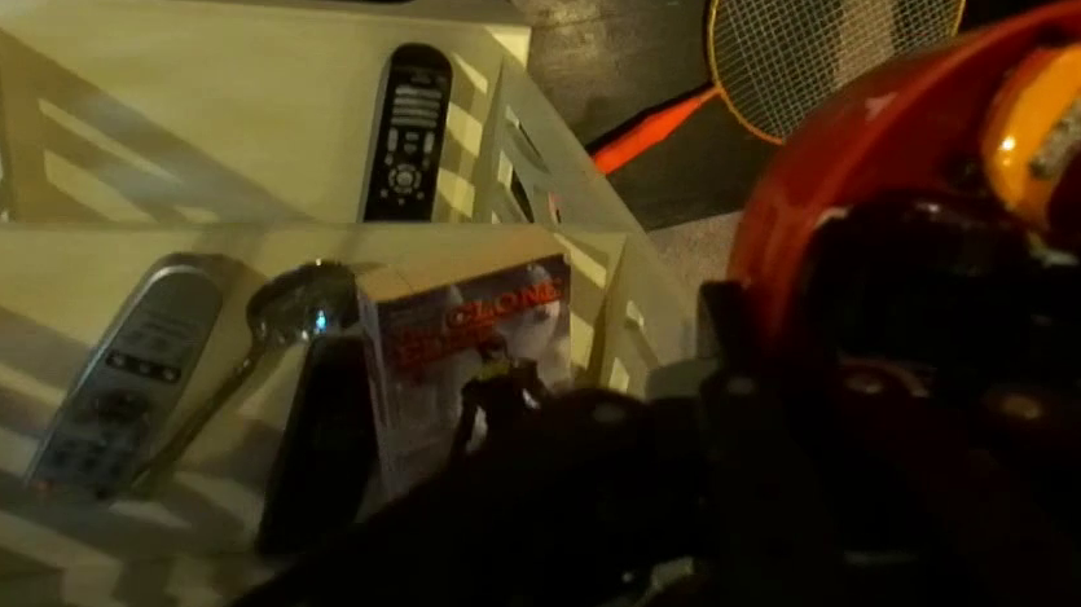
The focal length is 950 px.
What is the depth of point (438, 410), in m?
0.506
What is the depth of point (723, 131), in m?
1.040
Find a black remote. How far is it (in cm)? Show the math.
Location: (409, 136)
Edges: (377, 130), (442, 140)
Span in pixels = sqrt((442 - 377)^2 + (140 - 130)^2) = 66 px
Actual span: about 5.4 cm
Distance from the camera = focal length * actual span / span in pixels = 950 * 5.4 / 66 = 77.7 cm
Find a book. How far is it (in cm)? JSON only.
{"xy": [471, 338], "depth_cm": 49.5}
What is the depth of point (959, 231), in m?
0.164
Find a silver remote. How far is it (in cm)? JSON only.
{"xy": [136, 375], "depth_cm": 47.1}
